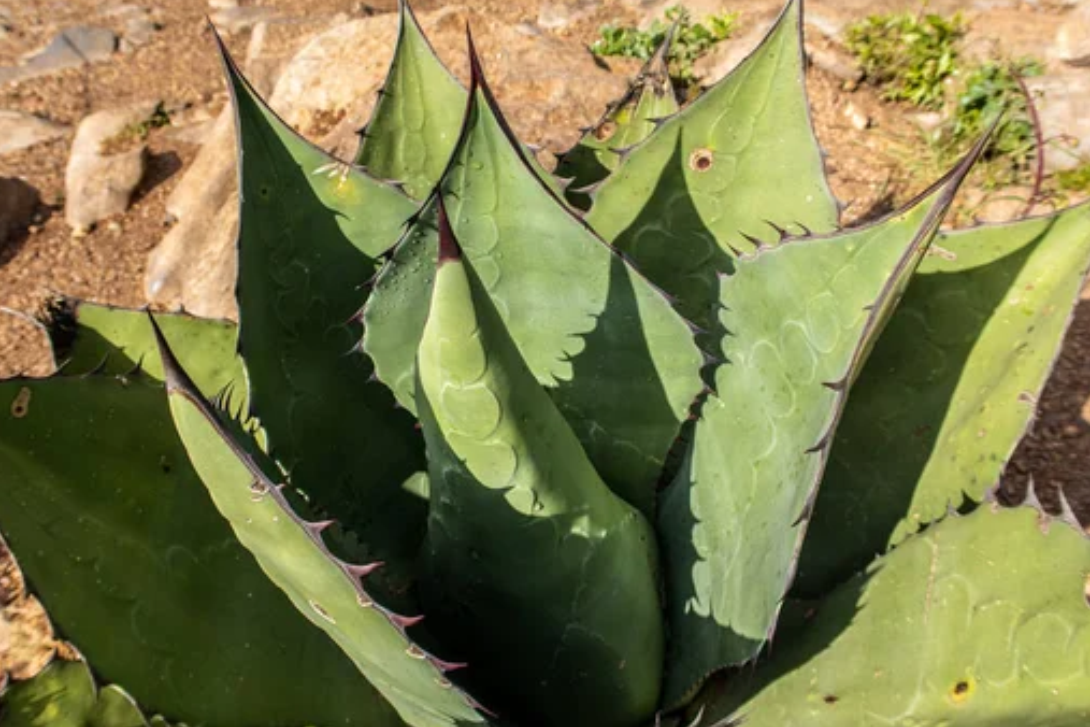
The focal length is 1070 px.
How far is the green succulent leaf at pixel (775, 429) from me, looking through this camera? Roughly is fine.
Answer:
56 cm
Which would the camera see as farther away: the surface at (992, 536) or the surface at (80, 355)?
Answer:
the surface at (80, 355)
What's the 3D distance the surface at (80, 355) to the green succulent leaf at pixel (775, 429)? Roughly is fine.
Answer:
42 cm
